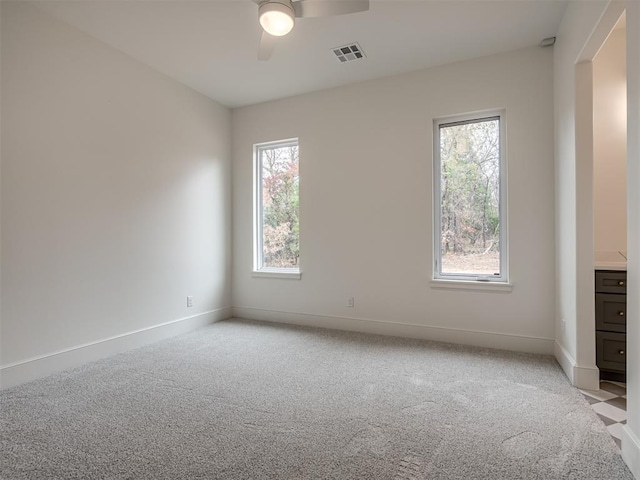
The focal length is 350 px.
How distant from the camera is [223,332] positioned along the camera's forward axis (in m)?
4.09

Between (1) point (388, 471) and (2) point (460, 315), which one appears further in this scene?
(2) point (460, 315)

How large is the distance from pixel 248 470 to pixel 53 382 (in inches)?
79.2

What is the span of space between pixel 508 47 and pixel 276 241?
3366mm

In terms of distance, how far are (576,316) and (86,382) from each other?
3.77 m

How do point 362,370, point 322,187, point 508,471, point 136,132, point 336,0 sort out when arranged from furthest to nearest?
point 322,187, point 136,132, point 362,370, point 336,0, point 508,471

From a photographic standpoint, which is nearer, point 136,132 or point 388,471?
point 388,471

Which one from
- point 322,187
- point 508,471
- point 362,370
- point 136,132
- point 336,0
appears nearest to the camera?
point 508,471

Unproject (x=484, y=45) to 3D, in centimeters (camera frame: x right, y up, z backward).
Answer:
(156, 185, -329)

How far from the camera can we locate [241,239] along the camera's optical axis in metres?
4.88

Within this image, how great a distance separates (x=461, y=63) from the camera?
11.8ft

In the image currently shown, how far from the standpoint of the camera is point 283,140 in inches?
180

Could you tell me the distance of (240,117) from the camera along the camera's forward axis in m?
4.87

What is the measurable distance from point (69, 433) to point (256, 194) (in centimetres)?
341

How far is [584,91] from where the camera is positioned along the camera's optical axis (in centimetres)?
255

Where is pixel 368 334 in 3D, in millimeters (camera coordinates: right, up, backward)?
(555, -1081, -3959)

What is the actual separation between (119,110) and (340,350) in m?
3.22

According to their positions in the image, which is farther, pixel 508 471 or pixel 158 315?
pixel 158 315

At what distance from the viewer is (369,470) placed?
1.65 m

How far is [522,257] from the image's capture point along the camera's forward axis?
11.0 ft

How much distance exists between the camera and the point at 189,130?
4.23 metres

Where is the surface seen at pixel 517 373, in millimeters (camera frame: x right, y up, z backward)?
(1610, -1088, -2820)

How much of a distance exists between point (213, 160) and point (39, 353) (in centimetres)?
282
